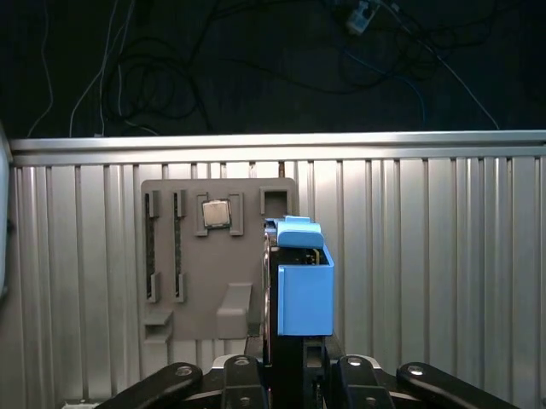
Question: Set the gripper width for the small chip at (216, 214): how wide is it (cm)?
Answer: 3.5cm

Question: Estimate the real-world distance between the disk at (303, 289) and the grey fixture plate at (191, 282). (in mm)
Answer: 366mm

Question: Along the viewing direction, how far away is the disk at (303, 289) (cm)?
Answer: 11.6cm

